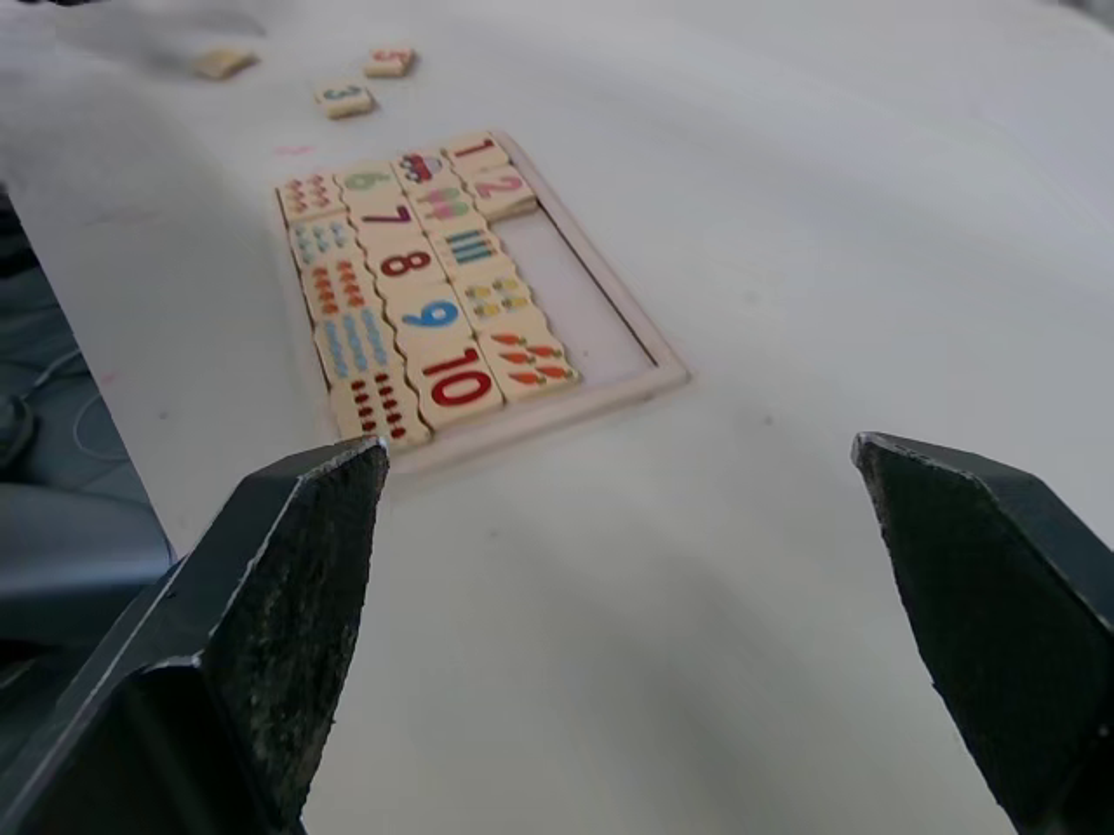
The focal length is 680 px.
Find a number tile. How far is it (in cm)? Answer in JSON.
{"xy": [449, 374], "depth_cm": 24.3}
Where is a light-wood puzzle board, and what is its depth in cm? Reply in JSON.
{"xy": [624, 360], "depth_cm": 24.7}
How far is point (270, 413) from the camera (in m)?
0.239
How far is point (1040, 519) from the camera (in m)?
0.068
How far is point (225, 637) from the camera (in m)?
0.058
